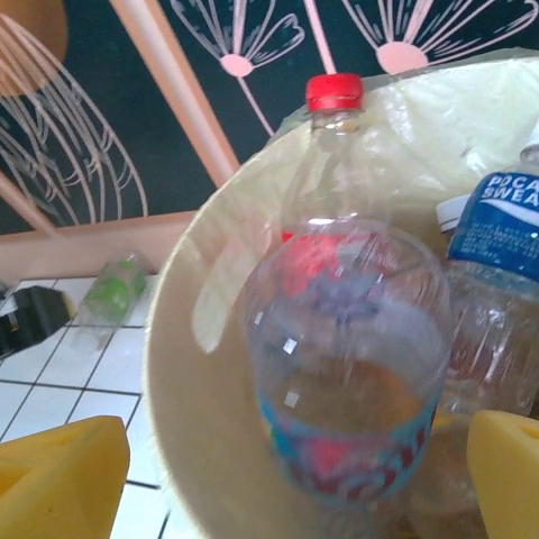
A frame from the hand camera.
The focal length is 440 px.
What sign is the bottle seen at (532, 221)'s horizontal offset from centre if rightward counts as positive, negative or positive?
1. positive
2. negative
1. positive
If the gripper pulled the bottle seen at (532, 221) sideways toward itself, which way would the bottle seen at (532, 221) slide, left or right, from the camera's view?
1. right
2. left
2. left
Should someone behind the camera, looking the same way, grab the bin seen at (460, 120) with their right or left hand to avoid reaching across their body?
1. left
2. right
2. right
